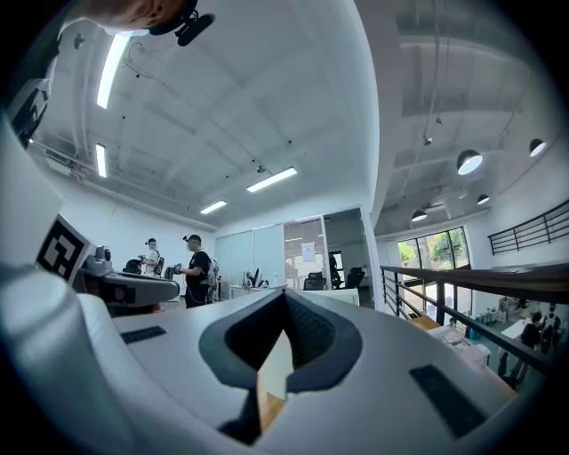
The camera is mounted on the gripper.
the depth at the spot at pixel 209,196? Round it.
4.5 m
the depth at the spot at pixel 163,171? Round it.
3.1 m
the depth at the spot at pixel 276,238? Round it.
3.6 m
